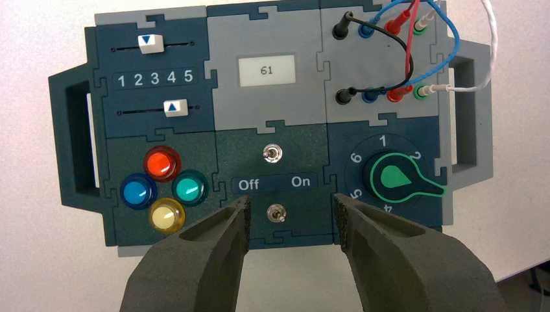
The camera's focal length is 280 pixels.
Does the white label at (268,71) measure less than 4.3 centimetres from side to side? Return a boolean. true
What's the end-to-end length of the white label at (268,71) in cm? 4.9
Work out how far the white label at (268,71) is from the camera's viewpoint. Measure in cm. 24.7
